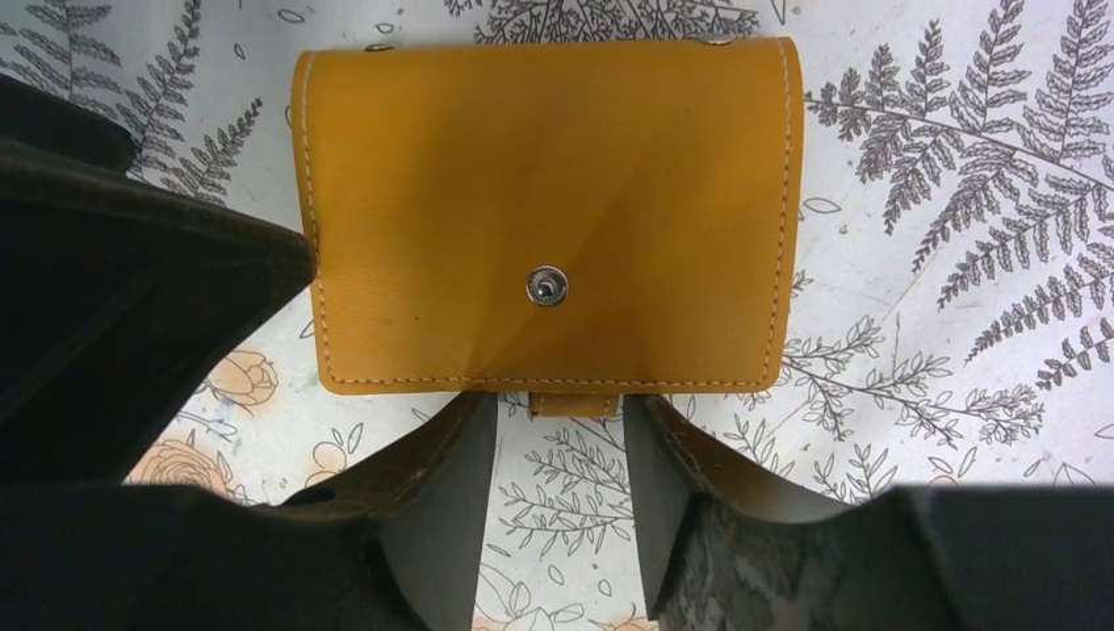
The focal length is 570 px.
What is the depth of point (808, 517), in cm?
6.3
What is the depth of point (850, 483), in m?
0.160
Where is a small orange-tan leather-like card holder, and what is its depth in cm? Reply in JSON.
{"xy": [547, 184], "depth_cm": 11.6}
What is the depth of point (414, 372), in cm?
12.8
